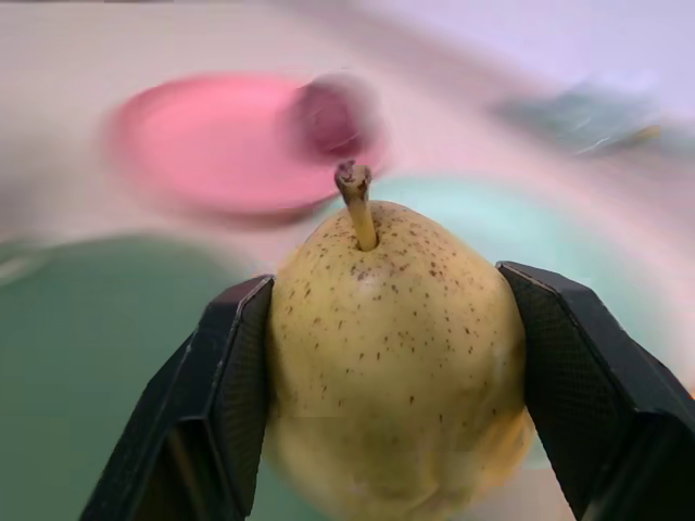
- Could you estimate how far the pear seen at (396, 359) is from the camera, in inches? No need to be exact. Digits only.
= 3
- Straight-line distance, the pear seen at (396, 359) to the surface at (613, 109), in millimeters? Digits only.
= 494
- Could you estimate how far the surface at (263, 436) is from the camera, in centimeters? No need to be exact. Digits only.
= 8
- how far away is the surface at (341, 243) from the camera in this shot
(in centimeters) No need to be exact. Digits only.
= 8
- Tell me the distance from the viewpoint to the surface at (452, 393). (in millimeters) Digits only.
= 72
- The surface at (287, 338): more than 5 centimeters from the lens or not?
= yep
